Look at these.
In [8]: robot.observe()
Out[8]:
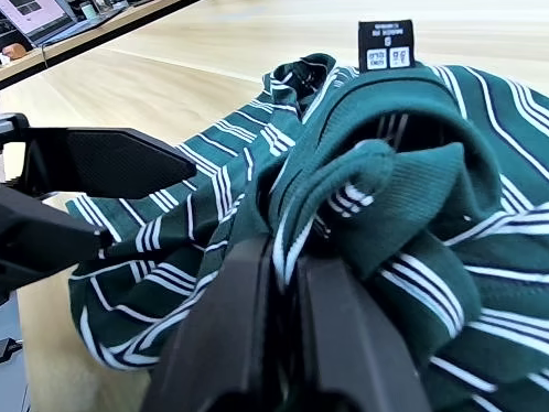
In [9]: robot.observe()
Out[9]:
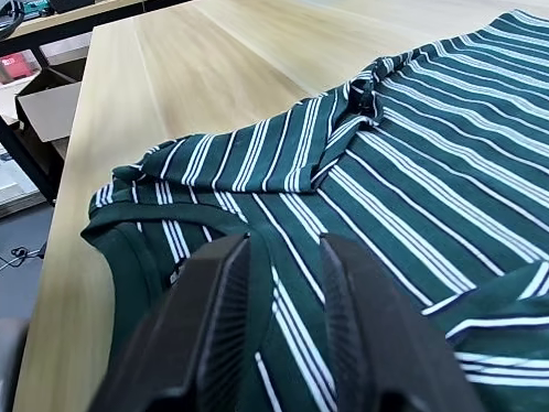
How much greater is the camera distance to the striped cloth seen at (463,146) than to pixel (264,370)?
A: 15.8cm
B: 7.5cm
B
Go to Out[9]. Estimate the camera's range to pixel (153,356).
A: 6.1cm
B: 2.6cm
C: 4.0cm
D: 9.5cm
A
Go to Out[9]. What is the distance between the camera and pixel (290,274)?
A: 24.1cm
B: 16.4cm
B
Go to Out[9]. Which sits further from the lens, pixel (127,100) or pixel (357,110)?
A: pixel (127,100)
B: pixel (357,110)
A
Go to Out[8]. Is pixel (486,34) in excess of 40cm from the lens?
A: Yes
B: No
B
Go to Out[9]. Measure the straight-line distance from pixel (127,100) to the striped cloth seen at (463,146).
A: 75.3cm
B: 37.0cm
B
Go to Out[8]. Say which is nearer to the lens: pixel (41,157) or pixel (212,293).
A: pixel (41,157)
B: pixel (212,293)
B
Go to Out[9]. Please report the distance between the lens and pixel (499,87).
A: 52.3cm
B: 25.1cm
B
